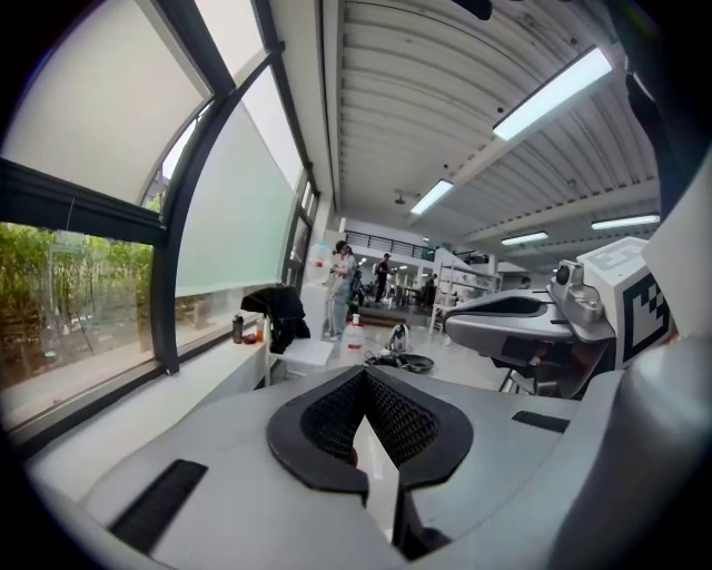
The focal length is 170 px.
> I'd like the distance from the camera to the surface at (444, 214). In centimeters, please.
Somewhere near 341.1 cm.
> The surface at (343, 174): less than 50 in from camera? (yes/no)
No.
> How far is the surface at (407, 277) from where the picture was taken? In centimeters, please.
505.7 cm.
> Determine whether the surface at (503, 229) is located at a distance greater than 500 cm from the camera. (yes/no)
No.
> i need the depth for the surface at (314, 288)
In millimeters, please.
Maybe 1846 mm.
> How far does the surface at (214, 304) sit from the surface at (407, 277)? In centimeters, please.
Somewhere around 479.8 cm.
